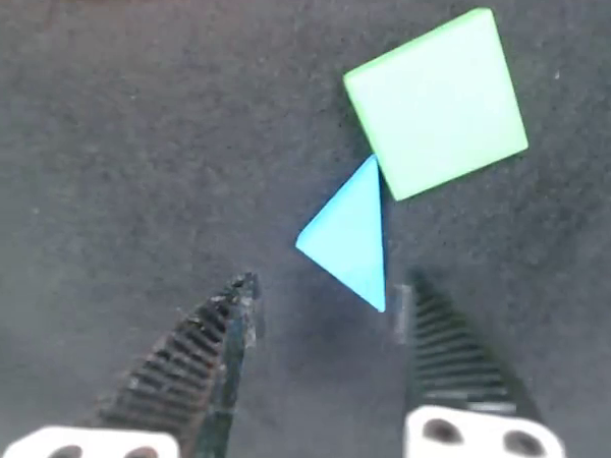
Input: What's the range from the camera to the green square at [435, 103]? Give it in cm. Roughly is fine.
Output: 11 centimetres.
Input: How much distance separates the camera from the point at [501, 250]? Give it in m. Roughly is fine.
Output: 0.14 metres.
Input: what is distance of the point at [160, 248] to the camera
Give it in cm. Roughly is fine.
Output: 14 centimetres.
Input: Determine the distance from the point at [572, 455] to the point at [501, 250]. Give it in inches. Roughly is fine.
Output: 4 inches.
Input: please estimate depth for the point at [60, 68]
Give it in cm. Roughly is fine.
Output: 12 centimetres.
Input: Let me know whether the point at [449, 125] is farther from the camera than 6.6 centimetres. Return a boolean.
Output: True
